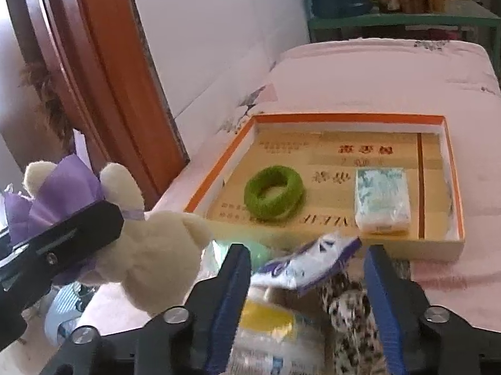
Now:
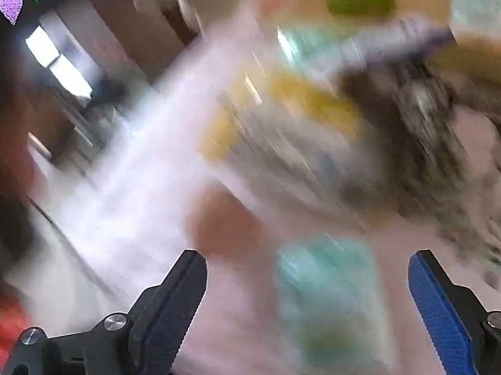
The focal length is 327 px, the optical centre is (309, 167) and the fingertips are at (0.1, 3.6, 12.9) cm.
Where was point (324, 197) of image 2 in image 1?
out of view
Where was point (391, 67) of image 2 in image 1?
[316, 283]
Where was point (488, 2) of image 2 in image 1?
[386, 185]
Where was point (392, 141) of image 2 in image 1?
[323, 332]
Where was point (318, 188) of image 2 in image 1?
out of view
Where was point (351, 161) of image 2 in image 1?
[295, 359]
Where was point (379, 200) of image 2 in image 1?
out of view
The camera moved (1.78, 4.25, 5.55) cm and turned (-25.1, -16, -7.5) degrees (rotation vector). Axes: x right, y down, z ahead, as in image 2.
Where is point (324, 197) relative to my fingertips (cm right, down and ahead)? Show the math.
In image 1: out of view, so can't triangulate
Depth ≈ 18.4 cm
Right of the camera = (x - centre x) × depth / focal length = (324 - 309) × 18.4 / 327 = 0.8 cm
Down from the camera = (y - centre y) × depth / focal length = (197 - 167) × 18.4 / 327 = 1.7 cm
Offset = (right, down, depth) - fingertips = (0.8, 1.7, 18.4) - (0.1, 3.6, 12.9) = (0.7, -1.9, 5.5) cm
Would the fingertips close on that exact spot? no
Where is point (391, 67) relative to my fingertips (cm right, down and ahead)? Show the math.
In image 1: (316, 283)
Lens distortion: too large to triangulate
Depth ≈ 17.8 cm
Right of the camera ≈ 4.7 cm
Down from the camera ≈ -5.8 cm
Offset = (right, down, depth) - fingertips = (4.7, -5.8, 17.8) - (0.1, 3.6, 12.9) = (4.6, -9.4, 4.9) cm
Would the fingertips close on that exact spot? no
